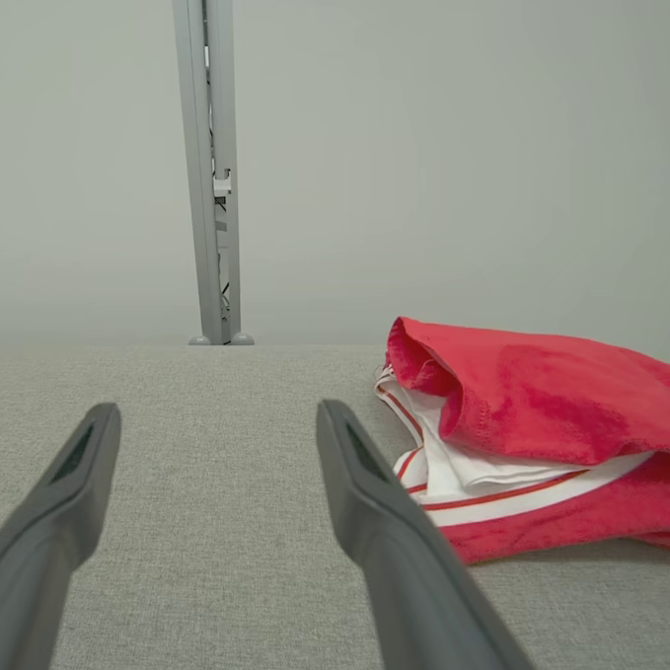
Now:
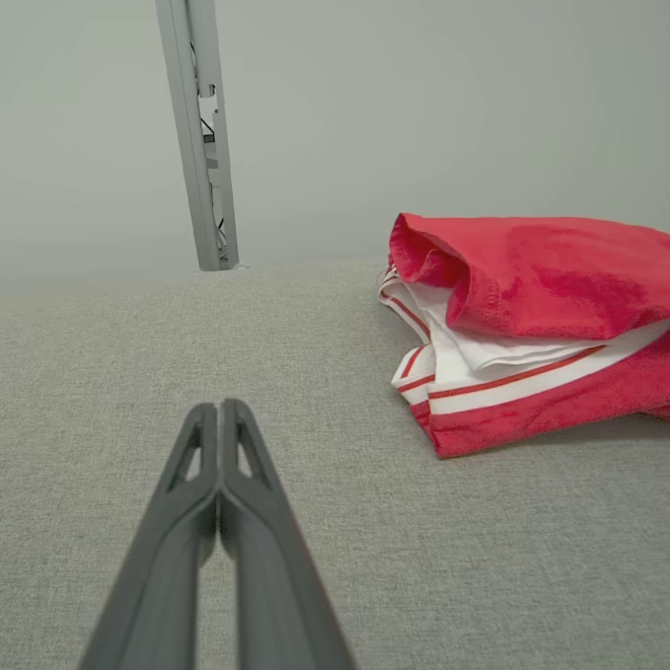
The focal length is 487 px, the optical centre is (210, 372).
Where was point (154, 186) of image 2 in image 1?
[164, 253]
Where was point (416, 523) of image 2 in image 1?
hidden
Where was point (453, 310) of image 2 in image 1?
[445, 423]
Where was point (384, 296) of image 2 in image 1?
[380, 390]
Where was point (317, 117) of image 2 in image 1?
[323, 204]
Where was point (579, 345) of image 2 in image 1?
[564, 468]
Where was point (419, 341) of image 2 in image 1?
[413, 443]
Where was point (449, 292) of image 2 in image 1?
[443, 401]
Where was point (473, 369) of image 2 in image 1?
[463, 484]
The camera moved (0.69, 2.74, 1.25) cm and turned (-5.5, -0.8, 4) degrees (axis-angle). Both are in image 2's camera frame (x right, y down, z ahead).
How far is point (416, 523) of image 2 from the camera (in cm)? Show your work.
Match in image 1: hidden, so can't triangulate
Depth by eye ~ 23.0 cm
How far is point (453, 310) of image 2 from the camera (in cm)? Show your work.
Match in image 1: (445, 423)
Lens distortion: small
With the camera's turn undone = (445, 423) rotated by (5.5, 0.8, -4) degrees = (454, 360)
Disparity in y = 360 - 310 = 50 px
Pixels from centre = 360 - 372 = -12 px
Depth = (focal length * move down - pixels from centre * move ahead) / disparity = (487 * 2.74 - (-12) * 1.25) / 50 = (1334.38 - (-15)) / 50 = 1349.38 / 50 = 27.0 cm
